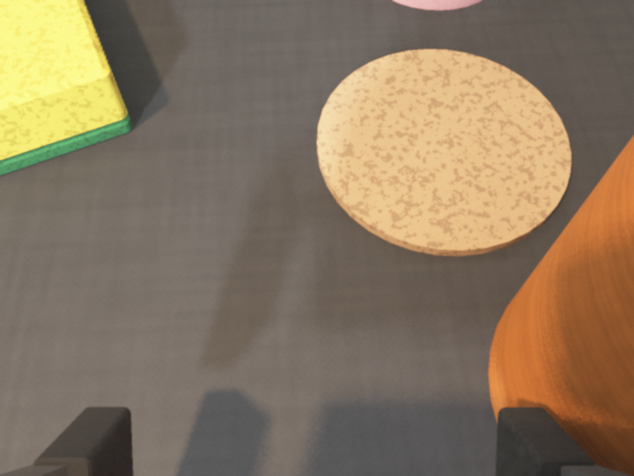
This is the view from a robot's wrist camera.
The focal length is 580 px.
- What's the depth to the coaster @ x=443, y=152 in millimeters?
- The coaster @ x=443, y=152 sits about 204 millimetres away.
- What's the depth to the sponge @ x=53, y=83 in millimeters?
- The sponge @ x=53, y=83 sits about 184 millimetres away.
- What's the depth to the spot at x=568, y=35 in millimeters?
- The spot at x=568, y=35 sits about 237 millimetres away.
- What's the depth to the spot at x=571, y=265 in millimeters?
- The spot at x=571, y=265 sits about 116 millimetres away.
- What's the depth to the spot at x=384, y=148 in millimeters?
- The spot at x=384, y=148 sits about 204 millimetres away.
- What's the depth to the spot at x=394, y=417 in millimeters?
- The spot at x=394, y=417 sits about 163 millimetres away.
